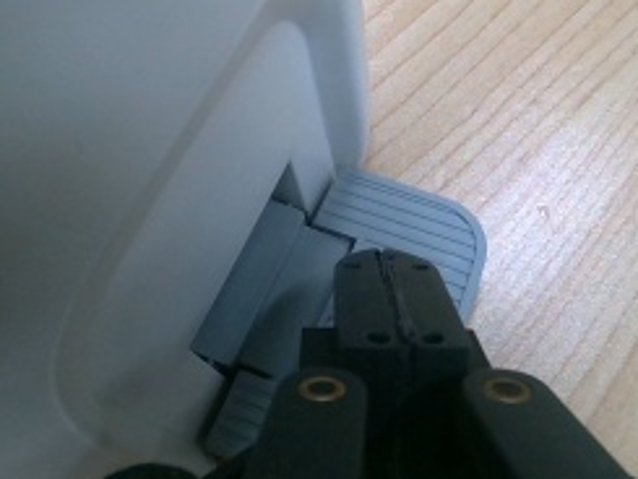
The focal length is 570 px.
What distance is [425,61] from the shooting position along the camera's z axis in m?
0.158

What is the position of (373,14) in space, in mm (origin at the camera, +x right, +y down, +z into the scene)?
(16, -65, 168)

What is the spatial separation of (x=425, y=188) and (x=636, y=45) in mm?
70

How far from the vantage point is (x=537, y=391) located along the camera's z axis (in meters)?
0.069

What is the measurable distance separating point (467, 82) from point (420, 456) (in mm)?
107

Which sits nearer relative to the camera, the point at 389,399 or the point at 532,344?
the point at 389,399

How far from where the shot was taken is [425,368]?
7.5cm

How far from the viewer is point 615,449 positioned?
10.5 centimetres

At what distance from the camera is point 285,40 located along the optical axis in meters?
0.083

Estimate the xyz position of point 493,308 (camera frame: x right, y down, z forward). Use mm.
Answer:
(38, 15, 122)

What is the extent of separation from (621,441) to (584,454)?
6.0cm

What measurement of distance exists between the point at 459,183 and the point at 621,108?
45 mm

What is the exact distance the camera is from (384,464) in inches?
3.01

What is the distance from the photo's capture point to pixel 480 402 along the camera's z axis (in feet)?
0.220

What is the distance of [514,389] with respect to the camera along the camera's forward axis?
70 mm

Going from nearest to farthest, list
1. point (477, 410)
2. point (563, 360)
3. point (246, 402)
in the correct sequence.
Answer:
point (477, 410) < point (246, 402) < point (563, 360)

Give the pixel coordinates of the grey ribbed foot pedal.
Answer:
[410,225]
